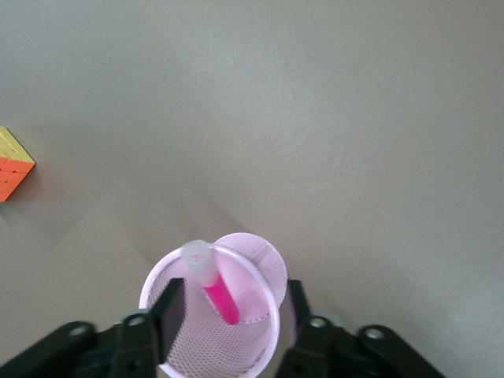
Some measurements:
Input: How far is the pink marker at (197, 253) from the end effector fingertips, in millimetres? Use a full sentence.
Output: The separation between the fingertips and the pink marker at (197, 253) measures 36 millimetres.
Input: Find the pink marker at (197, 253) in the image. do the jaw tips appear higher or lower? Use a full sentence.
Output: In the image, the jaw tips appear lower than the pink marker at (197, 253).
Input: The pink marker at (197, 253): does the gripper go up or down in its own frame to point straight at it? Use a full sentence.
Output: To aim directly at the pink marker at (197, 253), the end effector must shift, in its own frame, up.
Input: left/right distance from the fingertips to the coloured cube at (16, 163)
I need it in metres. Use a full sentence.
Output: To line the gripper up with the coloured cube at (16, 163), it needs to move 0.231 metres to the left.
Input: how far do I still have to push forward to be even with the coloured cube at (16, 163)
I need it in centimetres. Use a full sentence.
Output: To be level with the coloured cube at (16, 163), the gripper must still advance 15.0 centimetres.
